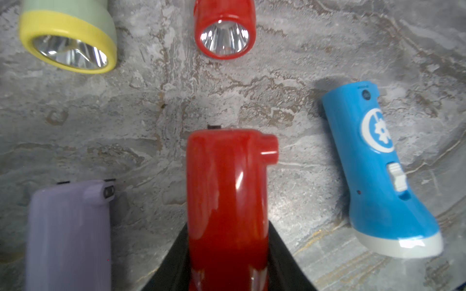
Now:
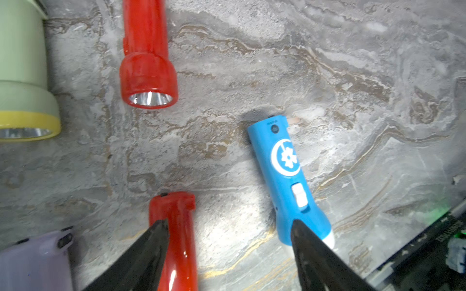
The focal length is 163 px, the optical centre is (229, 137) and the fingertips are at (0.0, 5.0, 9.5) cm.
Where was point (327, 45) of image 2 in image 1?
[413, 18]
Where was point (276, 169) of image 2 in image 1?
[367, 142]
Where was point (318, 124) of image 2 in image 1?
[398, 106]
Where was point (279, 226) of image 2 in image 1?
[361, 213]
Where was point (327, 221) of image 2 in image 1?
[430, 215]
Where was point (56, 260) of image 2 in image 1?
[98, 211]
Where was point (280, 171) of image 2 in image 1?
[373, 145]
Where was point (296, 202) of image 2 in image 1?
[393, 185]
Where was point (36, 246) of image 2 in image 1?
[80, 190]
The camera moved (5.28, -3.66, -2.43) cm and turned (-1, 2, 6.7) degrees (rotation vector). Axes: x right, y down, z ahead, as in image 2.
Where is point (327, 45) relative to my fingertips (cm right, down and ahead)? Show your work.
Same point in image 1: (413, 18)
Lens distortion: small
Without the rotation = (413, 18) rotated by (1, -2, -6.7) degrees = (388, -2)
Parallax in x = 388 − 327 = 61 px
Pixels from centre = 388 − 229 = 159 px
Depth = (focal length × move right − pixels from centre × move ahead) / parallax = (163 × 5.28 − 159 × (-2.43)) / 61 = (860.64 − (-386.37)) / 61 = 1247.01 / 61 = 20.4 cm
Right of the camera ≈ 12.3 cm
Down from the camera ≈ -10.7 cm
From the fingertips = (right, down, depth) − fingertips = (12.3, -10.7, 20.4) − (0.0, 5.0, 9.5) = (12.3, -15.7, 10.9) cm
Between the fingers? no
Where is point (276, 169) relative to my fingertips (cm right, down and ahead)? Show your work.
Same point in image 1: (367, 142)
Lens distortion: small
Without the rotation = (367, 142) rotated by (1, -2, -6.7) degrees = (357, 124)
Parallax in x = 357 − 276 = 81 px
Pixels from centre = 357 − 229 = 128 px
Depth = (focal length × move right − pixels from centre × move ahead) / parallax = (163 × 5.28 − 128 × (-2.43)) / 81 = (860.64 − (-311.04)) / 81 = 1171.68 / 81 = 14.5 cm
Right of the camera = (x − centre x) × depth / focal length = (276 − 229) × 14.5 / 163 = 4.2 cm
Down from the camera = (y − centre y) × depth / focal length = (169 − 137) × 14.5 / 163 = 2.8 cm
From the fingertips = (right, down, depth) − fingertips = (4.2, 2.8, 14.5) − (0.0, 5.0, 9.5) = (4.2, -2.2, 5.0) cm
Between the fingers? no
